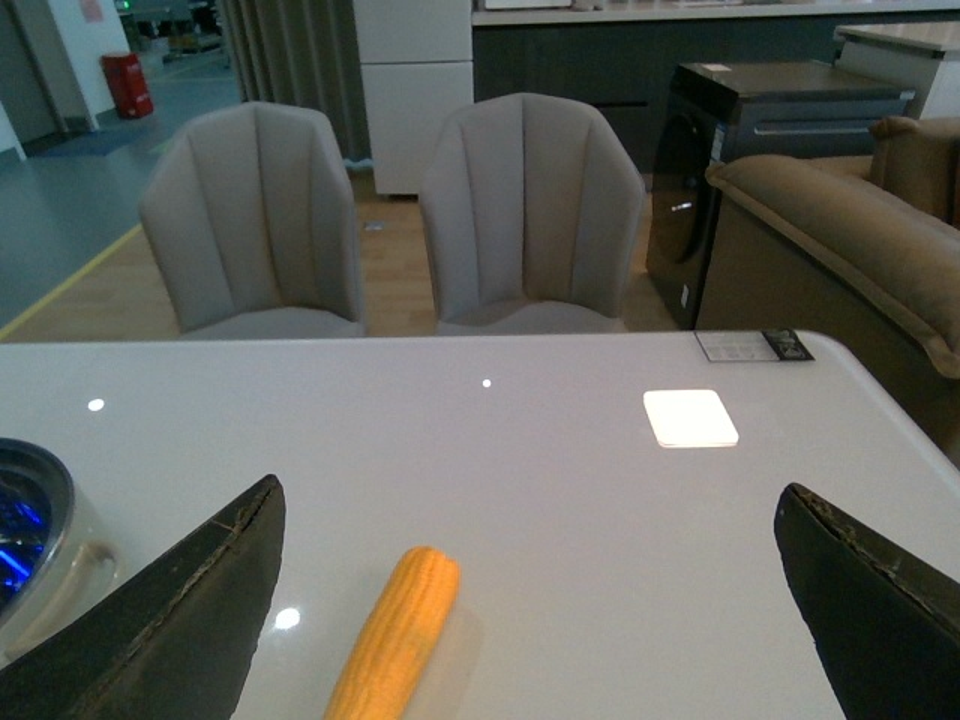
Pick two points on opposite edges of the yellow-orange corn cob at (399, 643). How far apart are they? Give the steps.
Physical size ≈ 4.7 cm
Edges: (364, 627), (428, 657)
Size in pixels = √((428 - 364)² + (657 - 627)²) = 71 px
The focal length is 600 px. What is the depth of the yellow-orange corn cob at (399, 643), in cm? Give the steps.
Depth = focal length × physical size / size in pixels = 600 × 4.7 / 71 = 39.7 cm
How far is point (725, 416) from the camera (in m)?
0.678
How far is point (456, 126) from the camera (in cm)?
117.9
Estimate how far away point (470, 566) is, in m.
0.498
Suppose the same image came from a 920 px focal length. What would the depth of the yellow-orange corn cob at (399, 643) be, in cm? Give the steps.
Depth = focal length × physical size / size in pixels = 920 × 4.7 / 71 = 60.9 cm
